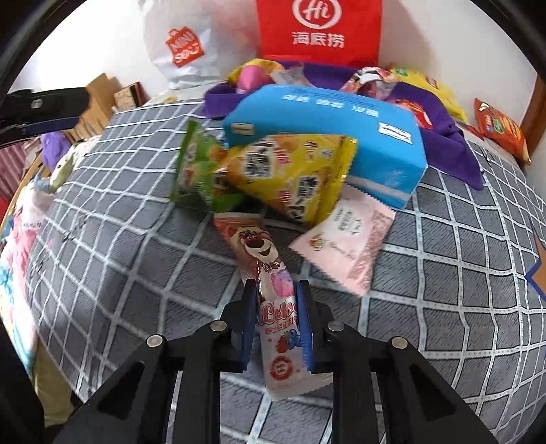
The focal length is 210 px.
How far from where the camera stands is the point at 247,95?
0.684 feet

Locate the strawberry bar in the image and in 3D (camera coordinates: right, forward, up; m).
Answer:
[269,283], at (-0.004, 0.110, -0.028)

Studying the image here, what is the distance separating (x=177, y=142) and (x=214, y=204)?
0.522ft

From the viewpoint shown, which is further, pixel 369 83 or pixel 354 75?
pixel 354 75

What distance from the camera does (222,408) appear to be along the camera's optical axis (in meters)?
0.091

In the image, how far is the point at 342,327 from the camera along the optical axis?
2.95 inches

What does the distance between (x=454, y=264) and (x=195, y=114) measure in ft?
1.177

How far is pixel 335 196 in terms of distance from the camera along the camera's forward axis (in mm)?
129

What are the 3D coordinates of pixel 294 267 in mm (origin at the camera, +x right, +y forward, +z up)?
(12, 135, -23)

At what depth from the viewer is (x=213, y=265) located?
140 millimetres

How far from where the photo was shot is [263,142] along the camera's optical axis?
0.371 ft

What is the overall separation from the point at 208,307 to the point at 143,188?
0.517 ft

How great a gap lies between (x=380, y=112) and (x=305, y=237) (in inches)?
4.56

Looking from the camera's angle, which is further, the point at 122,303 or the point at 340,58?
the point at 340,58

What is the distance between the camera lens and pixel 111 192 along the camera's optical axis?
0.197 m

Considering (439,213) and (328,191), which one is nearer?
(328,191)

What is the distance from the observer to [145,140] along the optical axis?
251 millimetres

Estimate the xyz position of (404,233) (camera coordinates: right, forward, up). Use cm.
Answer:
(9.9, 14.2, -0.1)
